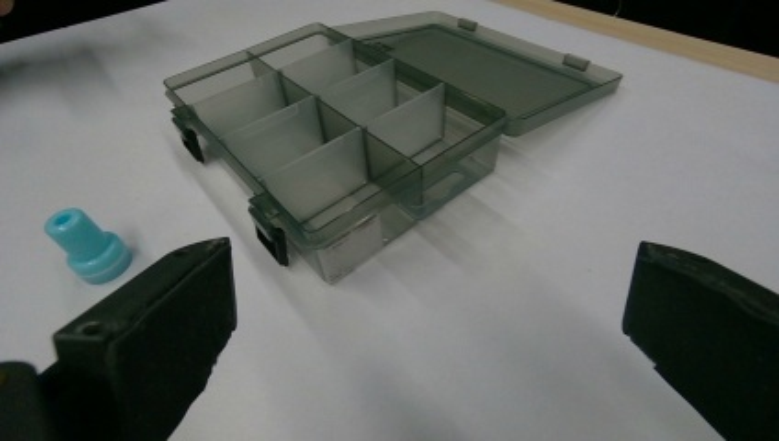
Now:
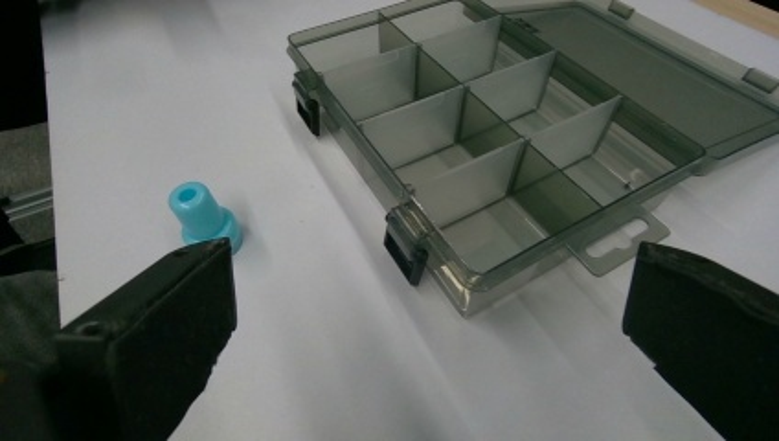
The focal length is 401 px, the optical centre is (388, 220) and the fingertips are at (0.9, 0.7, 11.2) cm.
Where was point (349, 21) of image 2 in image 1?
[221, 62]
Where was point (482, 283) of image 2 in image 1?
[322, 240]
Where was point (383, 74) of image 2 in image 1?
[252, 99]
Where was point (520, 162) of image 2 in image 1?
[366, 149]
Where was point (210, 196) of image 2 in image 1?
[89, 220]
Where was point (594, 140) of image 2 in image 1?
[438, 124]
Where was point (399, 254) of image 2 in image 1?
[264, 240]
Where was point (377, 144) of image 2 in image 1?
[238, 152]
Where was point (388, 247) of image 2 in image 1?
[260, 238]
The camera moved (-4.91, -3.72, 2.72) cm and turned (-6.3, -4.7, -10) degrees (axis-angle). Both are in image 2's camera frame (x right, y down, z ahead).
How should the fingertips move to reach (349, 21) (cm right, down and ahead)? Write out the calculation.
Same point in image 1: (221, 62)
Lens distortion: small
Without the rotation = (221, 62) rotated by (6.3, 4.7, 10) degrees = (285, -11)
Parallax in x = 285 - 349 = -64 px
Pixels from centre = 285 - 388 = -103 px
Depth = (focal length * move right - pixels from centre * move ahead) / parallax = (401 * (-4.91) - (-103) * 2.72) / (-64) = (-1968.91 - (-280.16)) / (-64) = -1688.75 / (-64) = 26.4 cm
Right of the camera = (x - centre x) * depth / focal length = (349 - 388) * 26.4 / 401 = -2.6 cm
Down from the camera = (y - centre y) * depth / focal length = (21 - 220) * 26.4 / 401 = -13.1 cm
Offset = (right, down, depth) - fingertips = (-2.6, -13.1, 26.4) - (0.9, 0.7, 11.2) = (-3.5, -13.8, 15.2) cm
Would closing now pinch that exact spot? no
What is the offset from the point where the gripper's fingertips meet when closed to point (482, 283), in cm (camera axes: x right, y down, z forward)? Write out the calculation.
Same point in image 1: (322, 240)
Lens distortion: small
Without the rotation = (322, 240) rotated by (6.3, 4.7, 10) degrees = (357, 187)
Parallax in x = 357 - 482 = -125 px
Pixels from centre = 357 - 388 = -31 px
Depth = (focal length * move right - pixels from centre * move ahead) / parallax = (401 * (-4.91) - (-31) * 2.72) / (-125) = (-1968.91 - (-84.32)) / (-125) = -1884.59 / (-125) = 15.1 cm
Right of the camera = (x - centre x) * depth / focal length = (482 - 388) * 15.1 / 401 = 3.5 cm
Down from the camera = (y - centre y) * depth / focal length = (283 - 220) * 15.1 / 401 = 2.4 cm
Offset = (right, down, depth) - fingertips = (3.5, 2.4, 15.1) - (0.9, 0.7, 11.2) = (2.6, 1.7, 3.9) cm
Would closing now pinch that exact spot? no
